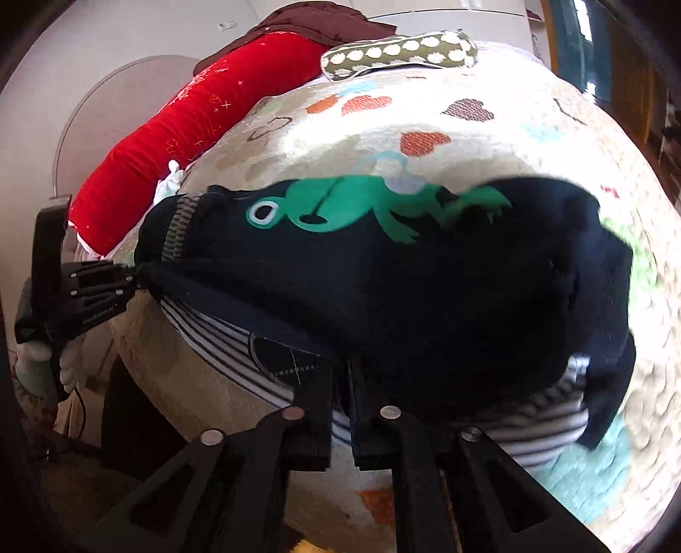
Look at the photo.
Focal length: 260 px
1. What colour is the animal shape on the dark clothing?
The animal shape is green.
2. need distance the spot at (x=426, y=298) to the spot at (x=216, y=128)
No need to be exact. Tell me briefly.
That's roughly 0.69 m.
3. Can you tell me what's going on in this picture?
Black grippers are holding a dark garment with a lizard-like design and striped fabric over a bed with a heart-patterned quilt, with a red bolster and a patterned pillow behind.
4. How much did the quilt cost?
Can't tell from the photo.
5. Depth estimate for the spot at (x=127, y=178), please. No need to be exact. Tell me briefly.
Somewhere near 0.41 m.
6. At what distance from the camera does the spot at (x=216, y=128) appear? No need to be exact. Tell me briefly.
Close to 0.53 m.
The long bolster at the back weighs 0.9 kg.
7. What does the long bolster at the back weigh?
0.9 kg
